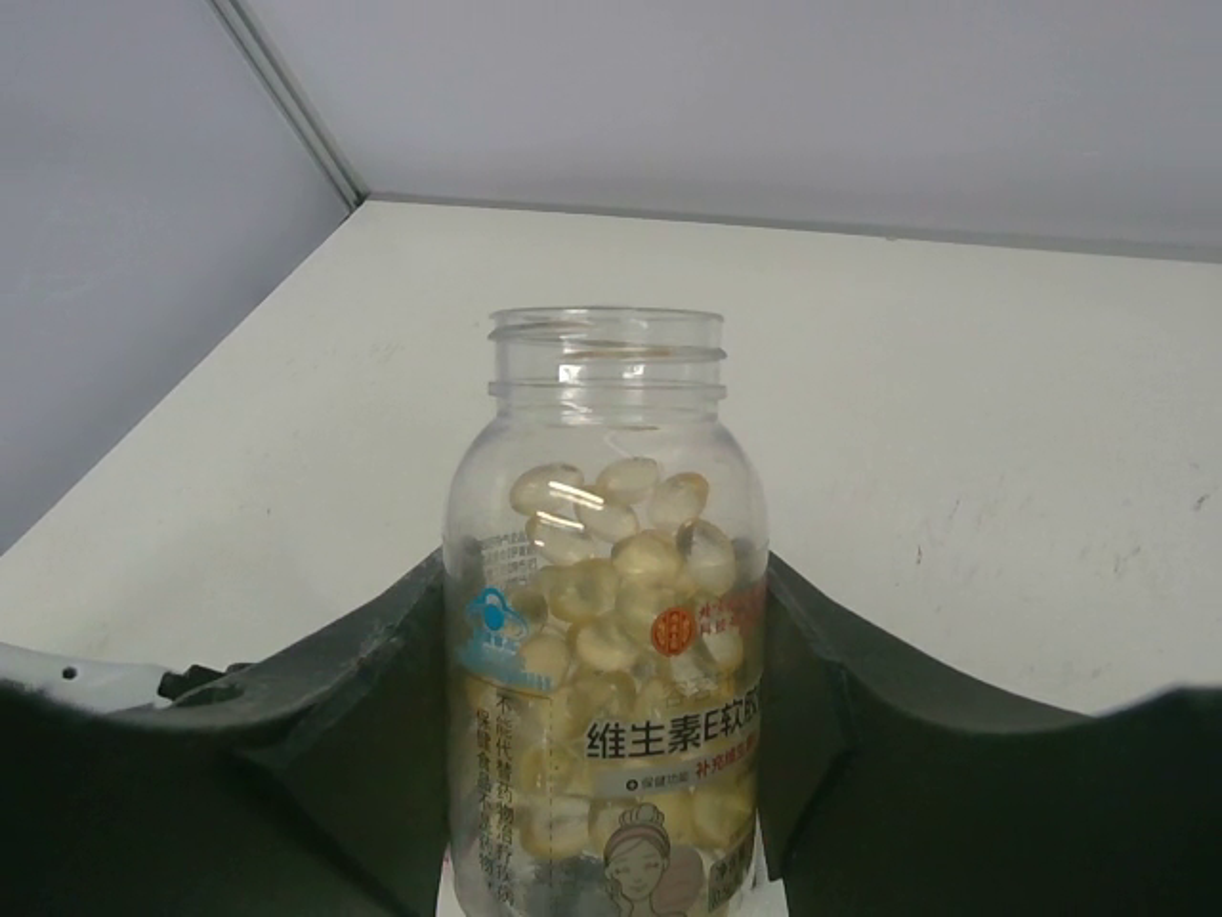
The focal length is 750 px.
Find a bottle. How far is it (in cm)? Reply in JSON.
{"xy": [604, 553], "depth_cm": 9.6}
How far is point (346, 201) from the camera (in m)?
1.042
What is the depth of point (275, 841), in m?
0.062
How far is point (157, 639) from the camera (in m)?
0.600
